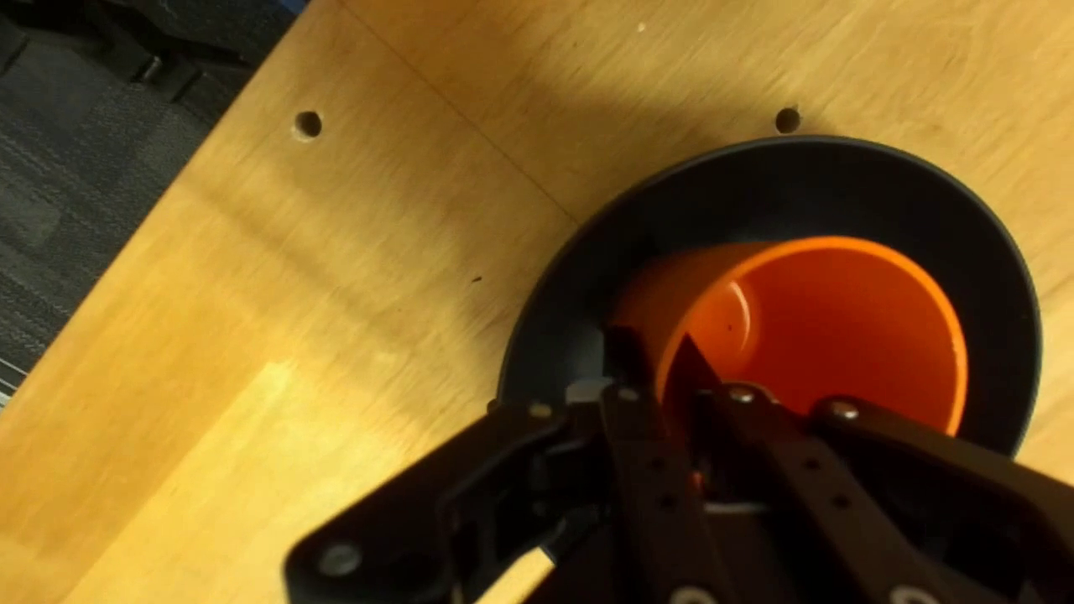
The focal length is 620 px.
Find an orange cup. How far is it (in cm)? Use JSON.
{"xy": [831, 328], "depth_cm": 19.5}
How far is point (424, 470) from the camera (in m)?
0.102
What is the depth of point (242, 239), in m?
0.232
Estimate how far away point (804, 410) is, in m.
0.202
